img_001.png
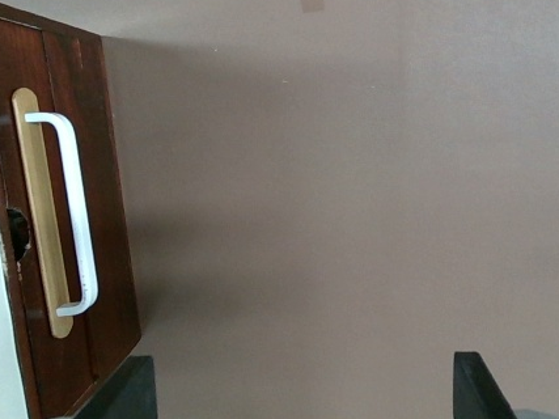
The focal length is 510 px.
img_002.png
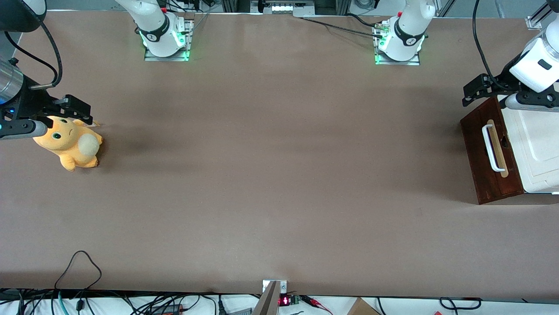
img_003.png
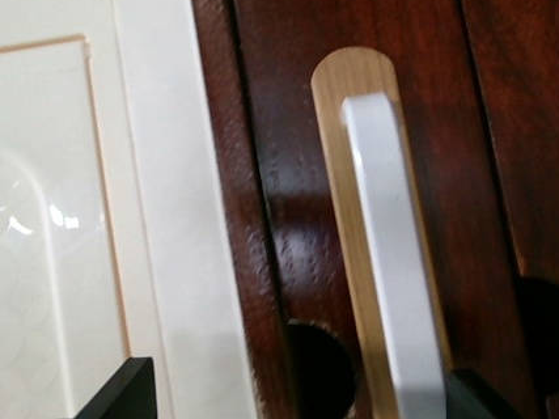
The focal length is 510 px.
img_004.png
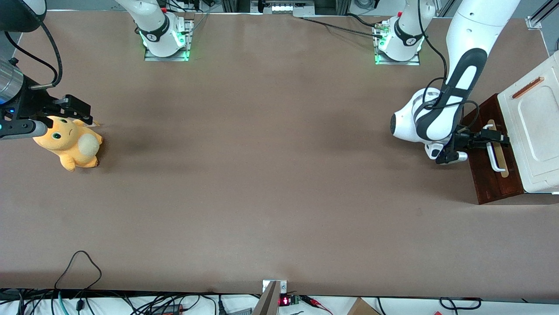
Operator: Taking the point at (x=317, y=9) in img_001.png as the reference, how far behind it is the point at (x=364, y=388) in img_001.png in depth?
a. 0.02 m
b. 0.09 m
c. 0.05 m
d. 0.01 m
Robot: b
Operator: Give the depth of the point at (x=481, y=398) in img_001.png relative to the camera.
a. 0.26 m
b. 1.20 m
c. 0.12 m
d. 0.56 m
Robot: c
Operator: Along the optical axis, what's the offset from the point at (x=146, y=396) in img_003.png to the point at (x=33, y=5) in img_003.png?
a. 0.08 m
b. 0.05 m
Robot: b
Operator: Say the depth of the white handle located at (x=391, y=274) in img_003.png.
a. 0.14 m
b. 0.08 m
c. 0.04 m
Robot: a
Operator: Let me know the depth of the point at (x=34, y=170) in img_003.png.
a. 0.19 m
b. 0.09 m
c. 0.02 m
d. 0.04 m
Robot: a
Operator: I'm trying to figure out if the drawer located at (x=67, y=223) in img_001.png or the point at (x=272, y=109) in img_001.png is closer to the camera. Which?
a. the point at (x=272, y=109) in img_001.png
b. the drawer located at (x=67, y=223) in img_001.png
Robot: b
